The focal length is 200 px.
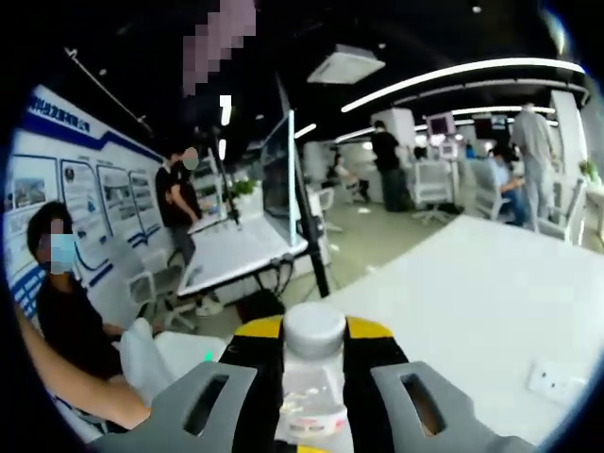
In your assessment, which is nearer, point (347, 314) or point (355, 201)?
point (347, 314)

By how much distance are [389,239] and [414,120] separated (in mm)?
3953

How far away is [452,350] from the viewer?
21.0cm

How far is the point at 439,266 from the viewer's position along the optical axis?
430 mm

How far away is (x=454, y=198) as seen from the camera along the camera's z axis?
273.0 cm

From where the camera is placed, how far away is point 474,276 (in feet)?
1.135

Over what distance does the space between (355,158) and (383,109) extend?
1.676 metres

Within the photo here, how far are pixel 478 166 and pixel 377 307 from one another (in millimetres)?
2126

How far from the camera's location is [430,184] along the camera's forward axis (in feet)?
7.598

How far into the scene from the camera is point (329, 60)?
1.912 m

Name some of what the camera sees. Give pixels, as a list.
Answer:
- small clear bottle [313, 372]

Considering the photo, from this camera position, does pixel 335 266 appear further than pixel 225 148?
No

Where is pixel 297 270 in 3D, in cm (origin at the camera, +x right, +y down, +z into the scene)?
(-14.6, 41.6, 196.2)

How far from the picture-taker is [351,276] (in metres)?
1.850

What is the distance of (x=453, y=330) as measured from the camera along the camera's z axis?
24.5cm

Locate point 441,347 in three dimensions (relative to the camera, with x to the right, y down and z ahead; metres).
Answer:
(0.204, 0.189, 0.225)

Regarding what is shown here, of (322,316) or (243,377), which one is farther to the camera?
(322,316)

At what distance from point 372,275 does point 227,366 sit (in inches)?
18.37
